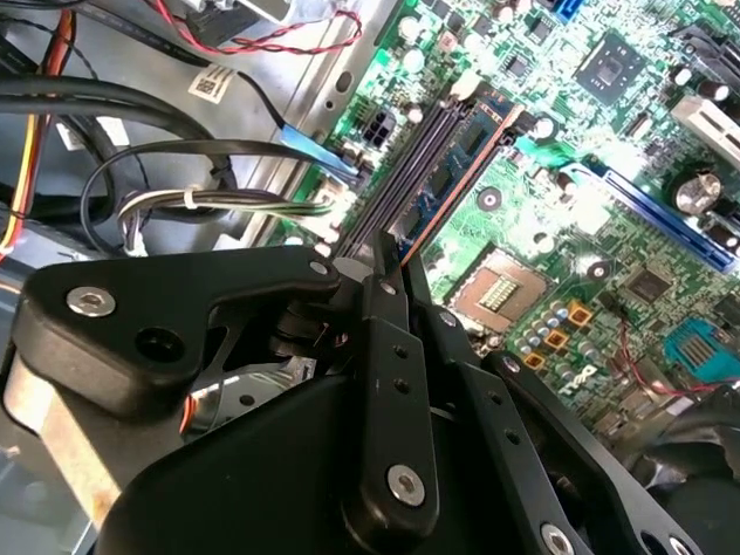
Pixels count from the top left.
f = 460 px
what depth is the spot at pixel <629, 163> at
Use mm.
Looks like 214 millimeters.

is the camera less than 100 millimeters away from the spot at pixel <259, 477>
yes

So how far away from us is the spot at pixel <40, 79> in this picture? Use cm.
That's 14.2 centimeters.

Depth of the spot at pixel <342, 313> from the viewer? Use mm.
Approximately 113 millimeters.

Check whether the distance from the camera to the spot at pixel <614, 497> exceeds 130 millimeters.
no

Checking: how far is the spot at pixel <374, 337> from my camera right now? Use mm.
About 93 millimeters.

